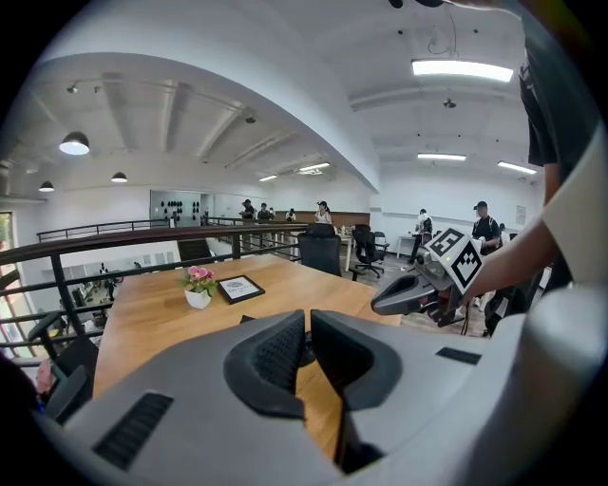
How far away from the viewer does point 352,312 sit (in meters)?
0.465

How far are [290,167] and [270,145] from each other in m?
1.284

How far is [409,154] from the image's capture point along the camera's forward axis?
3.348 metres

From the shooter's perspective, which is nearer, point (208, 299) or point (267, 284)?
point (208, 299)

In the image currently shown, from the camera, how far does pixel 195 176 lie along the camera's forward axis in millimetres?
4480

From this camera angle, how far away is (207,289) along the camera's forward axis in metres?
0.389

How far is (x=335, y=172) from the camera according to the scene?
5019mm

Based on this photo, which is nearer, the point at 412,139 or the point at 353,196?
the point at 412,139

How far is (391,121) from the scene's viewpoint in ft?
7.714

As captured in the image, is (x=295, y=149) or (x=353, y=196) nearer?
(x=295, y=149)

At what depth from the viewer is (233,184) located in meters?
5.630

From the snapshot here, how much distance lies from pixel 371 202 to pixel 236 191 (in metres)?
5.428

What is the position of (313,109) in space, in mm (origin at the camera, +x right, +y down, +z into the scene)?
(106, -1653, 1418)

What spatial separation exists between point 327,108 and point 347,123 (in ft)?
2.295

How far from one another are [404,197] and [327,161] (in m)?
2.727

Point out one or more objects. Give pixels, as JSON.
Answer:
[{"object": "umbrella", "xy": [245, 318]}]

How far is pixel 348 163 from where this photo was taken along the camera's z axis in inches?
94.86

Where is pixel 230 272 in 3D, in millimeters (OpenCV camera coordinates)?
(-401, 171, 717)
